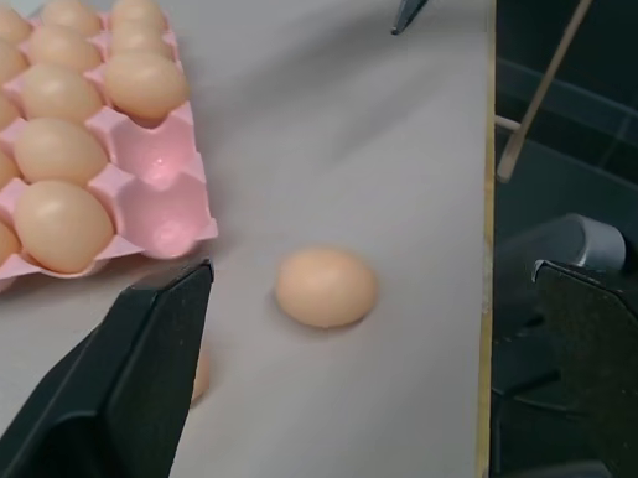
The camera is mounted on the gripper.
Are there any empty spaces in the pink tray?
Yes, there are.

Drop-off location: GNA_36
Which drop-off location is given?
The drop-off location is GNA_36.

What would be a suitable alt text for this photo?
A dark gripper reaches over a pale table with eggs and a pink tray.

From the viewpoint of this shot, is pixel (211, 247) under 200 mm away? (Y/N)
N.

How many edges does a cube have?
Twelve edges

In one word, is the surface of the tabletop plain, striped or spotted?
Plain

